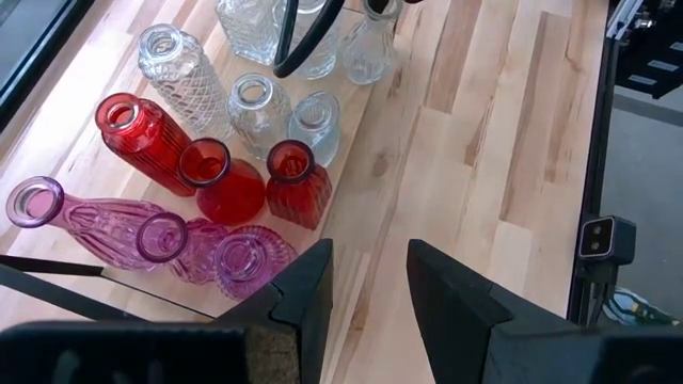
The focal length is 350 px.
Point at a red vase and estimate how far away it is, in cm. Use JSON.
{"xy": [226, 179], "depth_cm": 29.5}
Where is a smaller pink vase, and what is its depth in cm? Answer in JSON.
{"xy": [254, 254], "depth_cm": 24.0}
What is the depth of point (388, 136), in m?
0.448
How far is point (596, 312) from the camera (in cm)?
36.7
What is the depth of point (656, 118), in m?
1.448
